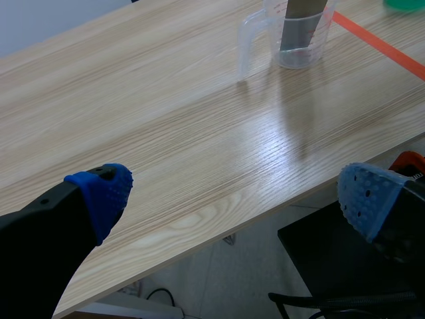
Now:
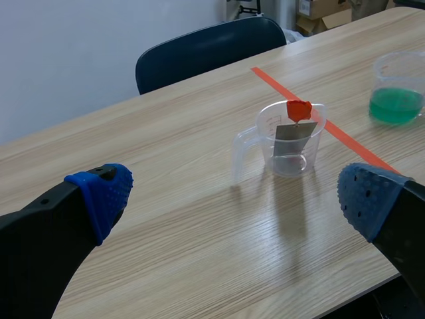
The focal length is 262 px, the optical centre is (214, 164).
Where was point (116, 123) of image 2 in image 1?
[110, 33]
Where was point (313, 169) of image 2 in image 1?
[321, 60]
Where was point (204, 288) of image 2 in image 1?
[217, 169]
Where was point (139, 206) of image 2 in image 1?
[145, 106]
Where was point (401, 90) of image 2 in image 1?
out of view
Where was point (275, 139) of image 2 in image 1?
[284, 19]
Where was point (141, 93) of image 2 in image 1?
[133, 1]
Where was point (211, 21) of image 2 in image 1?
out of view
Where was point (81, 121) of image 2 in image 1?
[72, 34]
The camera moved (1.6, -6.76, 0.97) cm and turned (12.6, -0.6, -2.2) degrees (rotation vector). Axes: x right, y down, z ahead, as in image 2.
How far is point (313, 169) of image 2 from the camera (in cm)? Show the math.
Match in image 1: (321, 60)
Lens distortion: small
Without the rotation = (321, 60) rotated by (-12.6, 0.6, 2.2) degrees = (321, 126)
Parallax in y = 126 - 169 = -43 px
Pixels from centre = 126 - 164 = -38 px
Depth = (focal length * move down - pixels from centre * move ahead) / parallax = (262 * (-6.76) - (-38) * 0.97) / (-43) = (-1771.12 - (-36.86)) / (-43) = -1734.26 / (-43) = 40.3 cm
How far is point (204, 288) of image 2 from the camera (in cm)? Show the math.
Match in image 1: (217, 169)
Lens distortion: small
Without the rotation = (217, 169) rotated by (-12.6, 0.6, 2.2) degrees = (219, 228)
Parallax in y = 228 - 288 = -60 px
Pixels from centre = 228 - 164 = 64 px
Depth = (focal length * move down - pixels from centre * move ahead) / parallax = (262 * (-6.76) - 64 * 0.97) / (-60) = (-1771.12 - 62.08) / (-60) = -1833.2 / (-60) = 30.6 cm
